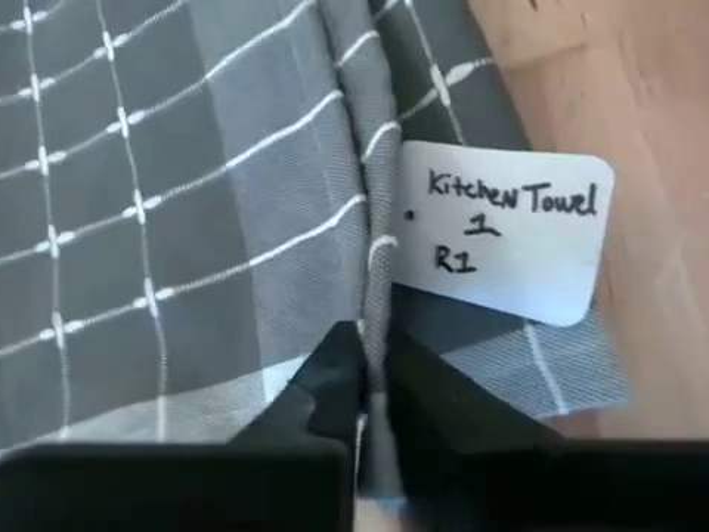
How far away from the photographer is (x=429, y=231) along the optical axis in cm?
11.8

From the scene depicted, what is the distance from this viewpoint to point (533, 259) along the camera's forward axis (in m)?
0.111

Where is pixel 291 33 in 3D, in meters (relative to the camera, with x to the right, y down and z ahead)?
(-0.018, -0.068, 0.138)

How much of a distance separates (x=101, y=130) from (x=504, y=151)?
132mm

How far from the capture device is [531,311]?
0.112 meters

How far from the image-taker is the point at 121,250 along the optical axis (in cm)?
14.8

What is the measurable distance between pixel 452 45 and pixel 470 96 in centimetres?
1.6

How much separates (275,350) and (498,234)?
0.065m

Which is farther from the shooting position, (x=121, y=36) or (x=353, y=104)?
(x=121, y=36)

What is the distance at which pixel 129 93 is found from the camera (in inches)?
6.27

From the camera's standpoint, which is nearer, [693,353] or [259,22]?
[693,353]

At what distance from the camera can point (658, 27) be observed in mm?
119

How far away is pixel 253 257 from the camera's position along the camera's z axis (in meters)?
0.138

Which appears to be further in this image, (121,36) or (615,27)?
(121,36)

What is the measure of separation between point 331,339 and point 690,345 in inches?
3.10

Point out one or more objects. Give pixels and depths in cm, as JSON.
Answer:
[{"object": "white paper tag", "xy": [499, 231], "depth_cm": 11.3}]

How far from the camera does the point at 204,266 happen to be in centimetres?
14.2

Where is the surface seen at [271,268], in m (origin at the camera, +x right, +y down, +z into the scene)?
(-0.024, 0.001, 0.135)
